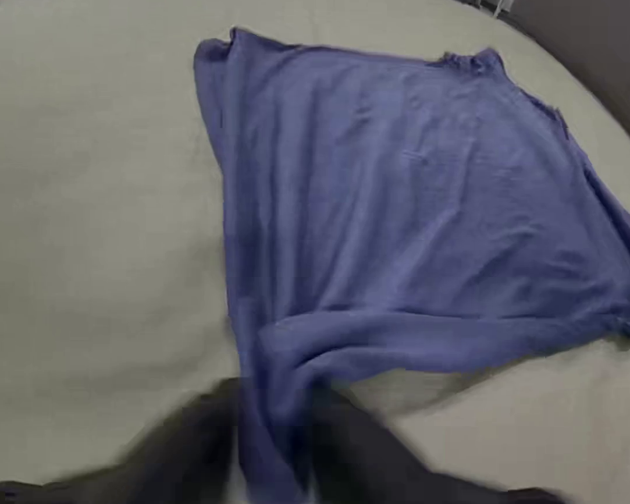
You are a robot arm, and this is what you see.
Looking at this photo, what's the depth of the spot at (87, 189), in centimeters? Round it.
It's roughly 18 centimeters from the lens.
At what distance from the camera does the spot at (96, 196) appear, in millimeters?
183 millimeters.
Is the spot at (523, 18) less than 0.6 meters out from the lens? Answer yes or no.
No.
